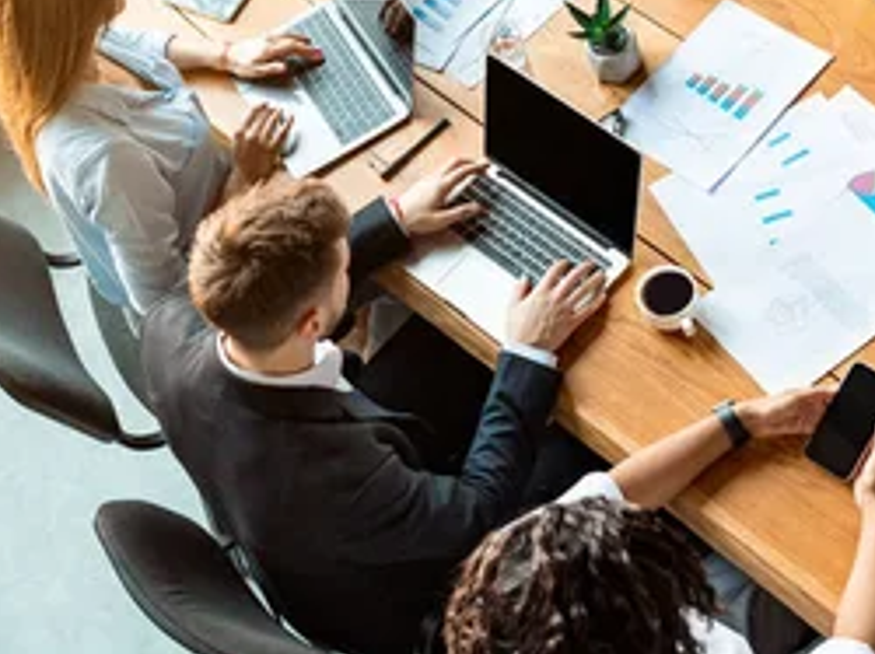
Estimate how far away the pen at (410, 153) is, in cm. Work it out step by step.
Edge pixels: (381, 180), (445, 118)
Physical size across the line of sight ≈ 14.6 cm
Apparent size = √((445 - 381)² + (180 - 118)²) = 89 px
Focal length ≈ 1890 px
Depth = focal length · physical size / apparent size = 1890 · 14.6 / 89 = 310.0 cm
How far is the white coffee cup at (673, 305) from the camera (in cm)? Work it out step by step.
Edge pixels: (669, 264), (669, 334)
Physical size across the line of sight ≈ 10.3 cm
Apparent size = 334 - 264 = 70 px
Depth = focal length · physical size / apparent size = 1890 · 10.3 / 70 = 278.1 cm
